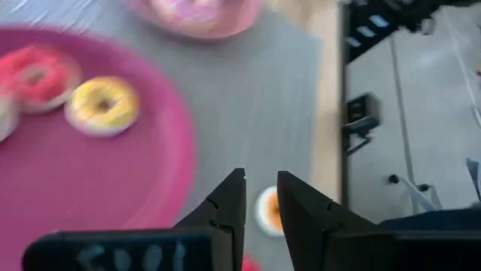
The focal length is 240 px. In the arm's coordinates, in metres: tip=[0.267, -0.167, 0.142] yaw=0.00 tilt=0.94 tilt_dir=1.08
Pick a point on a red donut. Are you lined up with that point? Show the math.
Red donut: pixel (31, 73)
Going straight down, the gripper lands at: (163, 219)
Offset right in the picture ≈ -0.130 m
Offset up in the picture ≈ 0.106 m
Picture right, in the arm's axes = (cos(yaw), sin(yaw)) = (cos(0.00), sin(0.00)) = (1.000, 0.000)
Picture up, in the arm's axes = (-sin(yaw), cos(yaw)) = (0.000, 1.000)
Move = offset right × picture right + offset up × picture up = -0.130 × (1.000, 0.000) + 0.106 × (0.000, 1.000) = (-0.130, 0.106) m
Target = tip + move = (0.267, -0.167) + (-0.130, 0.106) = (0.137, -0.061) m
Distance to move = √((-0.130)² + 0.106²) = 0.168 m
Lined up (within 0.02 m)? 0.168 ≥ 0.02, so no
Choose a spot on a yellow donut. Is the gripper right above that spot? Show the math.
Yellow donut: pixel (101, 105)
Going straight down, the gripper lands at: (163, 219)
Offset right in the picture ≈ -0.075 m
Offset up in the picture ≈ 0.093 m
Picture right, in the arm's axes = (cos(yaw), sin(yaw)) = (cos(0.00), sin(0.00)) = (1.000, 0.000)
Picture up, in the arm's axes = (-sin(yaw), cos(yaw)) = (0.000, 1.000)
Move = offset right × picture right + offset up × picture up = -0.075 × (1.000, 0.000) + 0.093 × (0.000, 1.000) = (-0.075, 0.093) m
Target = tip + move = (0.267, -0.167) + (-0.075, 0.093) = (0.192, -0.074) m
Distance to move = √((-0.075)² + 0.093²) = 0.119 m
Lined up (within 0.02 m)? 0.119 ≥ 0.02, so no
